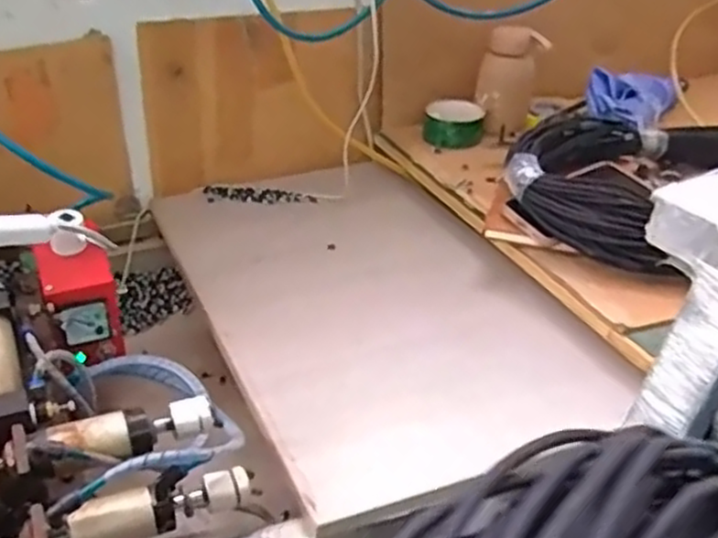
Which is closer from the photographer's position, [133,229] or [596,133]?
[596,133]

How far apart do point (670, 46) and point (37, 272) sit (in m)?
0.995

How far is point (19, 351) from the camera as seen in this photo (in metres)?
0.603

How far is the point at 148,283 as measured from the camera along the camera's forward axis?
98.5 cm

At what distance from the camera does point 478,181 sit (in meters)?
0.955

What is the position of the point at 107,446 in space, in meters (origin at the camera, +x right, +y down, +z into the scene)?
(-0.188, 0.134, 0.521)

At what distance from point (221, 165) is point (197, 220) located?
0.118 meters

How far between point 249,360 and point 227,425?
126 mm

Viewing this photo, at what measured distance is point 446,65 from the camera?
104.7cm

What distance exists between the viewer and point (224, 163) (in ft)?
3.413

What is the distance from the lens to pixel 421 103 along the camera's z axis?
107.3cm

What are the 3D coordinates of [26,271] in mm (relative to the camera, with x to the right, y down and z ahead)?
(-333, 2, 695)

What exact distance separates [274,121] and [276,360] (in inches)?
17.35

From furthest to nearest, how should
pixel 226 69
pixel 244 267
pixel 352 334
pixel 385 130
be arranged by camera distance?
pixel 385 130, pixel 226 69, pixel 244 267, pixel 352 334

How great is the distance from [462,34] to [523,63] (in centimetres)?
9.5

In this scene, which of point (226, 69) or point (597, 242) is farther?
point (226, 69)

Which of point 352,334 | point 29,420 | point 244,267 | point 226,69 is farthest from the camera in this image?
point 226,69

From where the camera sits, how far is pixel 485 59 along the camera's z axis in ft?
3.491

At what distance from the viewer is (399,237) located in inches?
35.46

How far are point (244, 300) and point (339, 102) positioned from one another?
0.374 meters

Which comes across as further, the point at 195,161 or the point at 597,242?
the point at 195,161

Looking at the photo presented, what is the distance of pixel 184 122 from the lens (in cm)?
100.1

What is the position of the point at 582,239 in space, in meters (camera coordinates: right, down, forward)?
(0.223, -0.029, 0.763)
